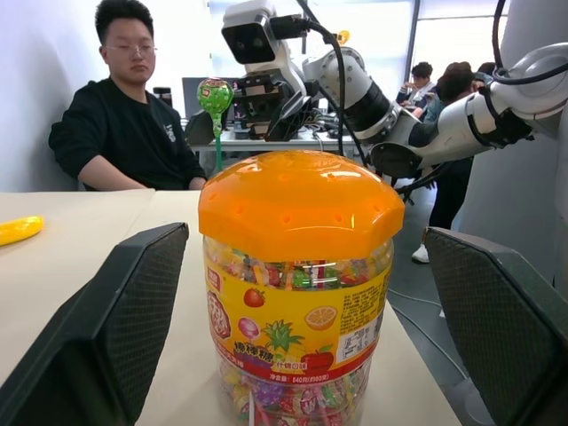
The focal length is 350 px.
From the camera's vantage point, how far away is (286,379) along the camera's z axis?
22.2 cm

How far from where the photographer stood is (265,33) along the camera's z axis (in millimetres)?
309

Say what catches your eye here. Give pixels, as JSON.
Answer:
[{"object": "seated person", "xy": [124, 114]}]

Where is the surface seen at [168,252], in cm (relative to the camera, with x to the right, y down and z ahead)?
(-2.8, 0.9, 8.5)

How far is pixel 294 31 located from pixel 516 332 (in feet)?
1.037

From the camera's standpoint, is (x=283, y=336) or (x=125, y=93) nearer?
(x=283, y=336)

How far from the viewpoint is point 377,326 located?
240mm

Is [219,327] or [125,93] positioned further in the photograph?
[125,93]

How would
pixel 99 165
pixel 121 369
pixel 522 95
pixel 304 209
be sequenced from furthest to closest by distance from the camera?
1. pixel 99 165
2. pixel 522 95
3. pixel 304 209
4. pixel 121 369

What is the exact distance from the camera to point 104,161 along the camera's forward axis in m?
1.068

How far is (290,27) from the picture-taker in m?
0.312

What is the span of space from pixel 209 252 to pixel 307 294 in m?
0.069

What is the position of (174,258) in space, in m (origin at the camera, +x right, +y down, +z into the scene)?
(-0.028, 0.012, 0.091)

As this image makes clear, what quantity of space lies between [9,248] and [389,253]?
60.7cm

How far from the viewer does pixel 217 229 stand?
20.4 cm

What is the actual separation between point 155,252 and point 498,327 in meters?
0.073

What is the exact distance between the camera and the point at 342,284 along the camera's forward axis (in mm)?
196

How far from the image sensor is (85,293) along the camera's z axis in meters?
0.062
